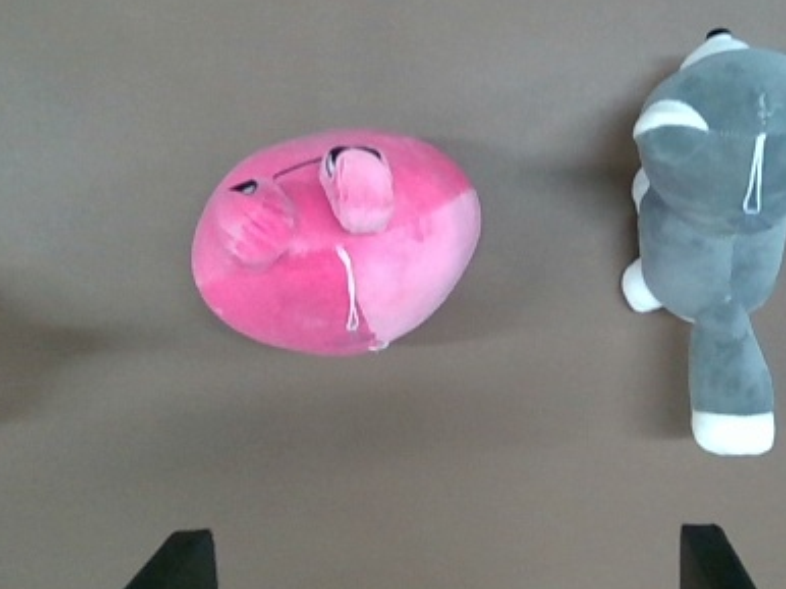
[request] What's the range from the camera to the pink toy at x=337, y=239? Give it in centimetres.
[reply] Approx. 44.2 cm
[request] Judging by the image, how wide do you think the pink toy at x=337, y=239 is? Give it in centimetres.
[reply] Approx. 17.7 cm
